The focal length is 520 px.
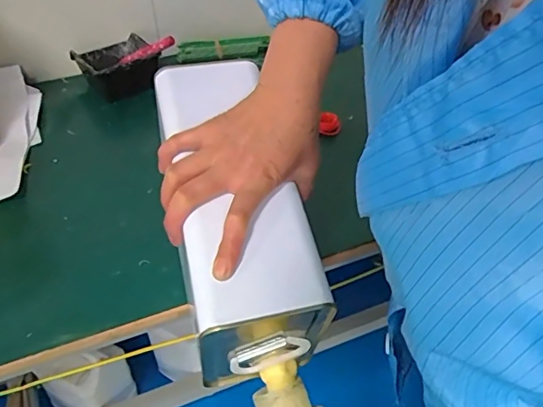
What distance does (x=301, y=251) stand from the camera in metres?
0.399

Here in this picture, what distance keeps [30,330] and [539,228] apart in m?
0.501

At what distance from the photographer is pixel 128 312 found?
531mm

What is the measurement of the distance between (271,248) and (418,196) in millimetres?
208

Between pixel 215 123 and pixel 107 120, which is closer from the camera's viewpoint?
pixel 215 123

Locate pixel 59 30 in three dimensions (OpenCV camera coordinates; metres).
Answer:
(-0.393, -0.321, 0.954)

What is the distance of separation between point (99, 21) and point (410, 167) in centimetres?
97.5

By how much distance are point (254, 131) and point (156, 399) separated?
2.964 feet

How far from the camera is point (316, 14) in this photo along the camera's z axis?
40.1 centimetres

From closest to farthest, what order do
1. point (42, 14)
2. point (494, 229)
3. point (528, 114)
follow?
point (528, 114), point (494, 229), point (42, 14)

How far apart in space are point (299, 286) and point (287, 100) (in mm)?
145

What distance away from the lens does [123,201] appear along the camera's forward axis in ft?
2.208

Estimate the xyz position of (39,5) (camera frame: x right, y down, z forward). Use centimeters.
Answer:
(-40.7, -34.8, 90.6)

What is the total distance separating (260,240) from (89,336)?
22.6cm

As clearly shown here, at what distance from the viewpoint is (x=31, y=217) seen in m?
0.655

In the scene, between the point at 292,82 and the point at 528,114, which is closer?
the point at 528,114

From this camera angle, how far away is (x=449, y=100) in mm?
171

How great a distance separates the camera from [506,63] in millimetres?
150

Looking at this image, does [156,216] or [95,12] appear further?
[95,12]

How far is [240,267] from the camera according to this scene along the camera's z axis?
38.8cm

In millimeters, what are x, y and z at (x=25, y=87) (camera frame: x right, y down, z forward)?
(-410, -193, 861)

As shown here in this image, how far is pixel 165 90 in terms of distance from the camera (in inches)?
19.34

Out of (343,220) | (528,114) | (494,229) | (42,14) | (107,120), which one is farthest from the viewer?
(42,14)
